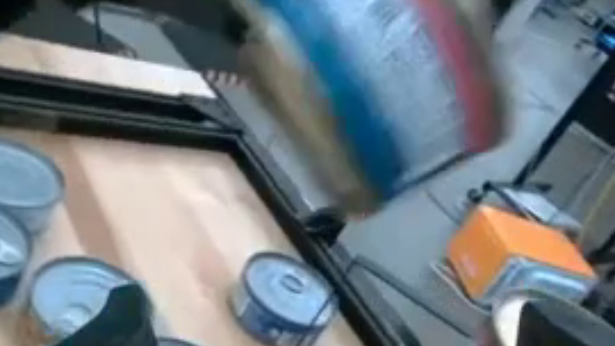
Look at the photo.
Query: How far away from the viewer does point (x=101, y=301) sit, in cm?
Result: 49.4 centimeters
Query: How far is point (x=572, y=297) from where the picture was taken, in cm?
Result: 280.2 centimeters
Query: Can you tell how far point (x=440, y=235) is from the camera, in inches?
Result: 120.7 inches
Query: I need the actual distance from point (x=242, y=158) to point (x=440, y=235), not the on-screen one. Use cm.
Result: 234.8 centimeters
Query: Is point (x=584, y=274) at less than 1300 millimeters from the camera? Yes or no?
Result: no
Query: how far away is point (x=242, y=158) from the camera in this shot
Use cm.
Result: 81.7 centimeters
